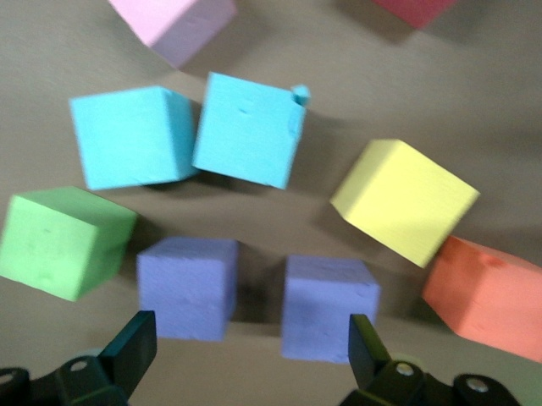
To center the gripper on the orange block located at 484,291, go left or right?
right
How much left-right adjustment before the fingers are lined up with the light blue block located at 251,123?
4 mm to the left
Of the green block located at 66,236 and the purple block located at 187,275, which do my fingertips lie closer to?
the purple block
